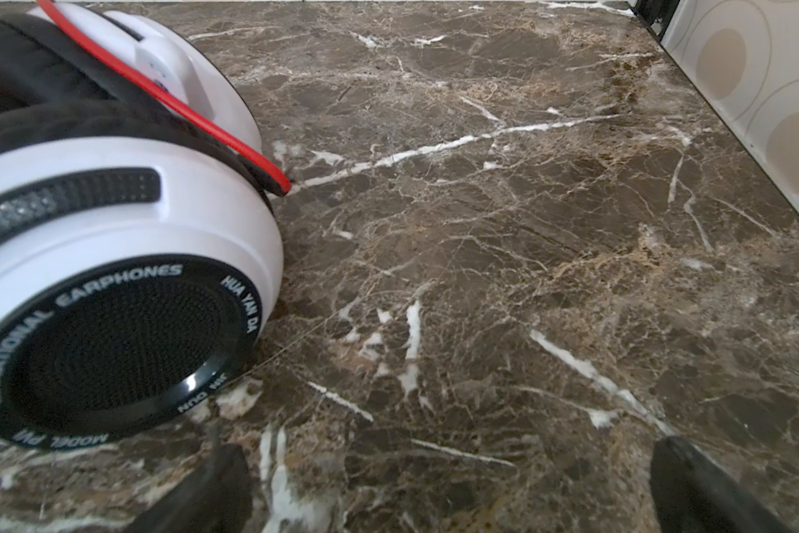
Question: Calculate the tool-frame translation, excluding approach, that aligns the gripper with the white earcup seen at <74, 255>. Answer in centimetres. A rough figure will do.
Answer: The gripper should go 9 centimetres left and 4 centimetres up.

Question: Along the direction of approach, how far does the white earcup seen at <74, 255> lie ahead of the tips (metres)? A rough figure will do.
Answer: That'd be 0.02 metres.

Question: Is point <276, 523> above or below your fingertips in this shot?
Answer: Point <276, 523> appears below the fingertips in the shot.

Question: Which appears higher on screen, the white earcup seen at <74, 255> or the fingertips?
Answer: In the image, the white earcup seen at <74, 255> appears higher than the fingertips.

